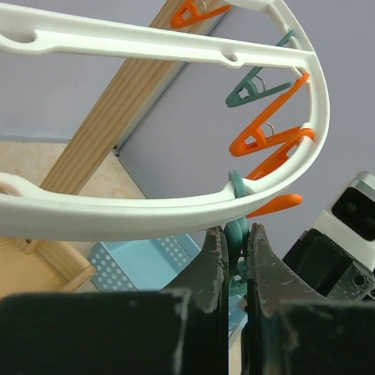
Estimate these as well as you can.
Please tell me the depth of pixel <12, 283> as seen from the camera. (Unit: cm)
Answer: 53.2 centimeters
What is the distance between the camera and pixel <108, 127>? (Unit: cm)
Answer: 45.1 centimeters
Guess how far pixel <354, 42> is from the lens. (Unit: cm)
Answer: 64.0 centimeters
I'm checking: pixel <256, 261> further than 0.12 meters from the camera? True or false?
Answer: false
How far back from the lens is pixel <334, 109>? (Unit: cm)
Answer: 68.0 centimeters
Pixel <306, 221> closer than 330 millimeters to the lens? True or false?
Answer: false
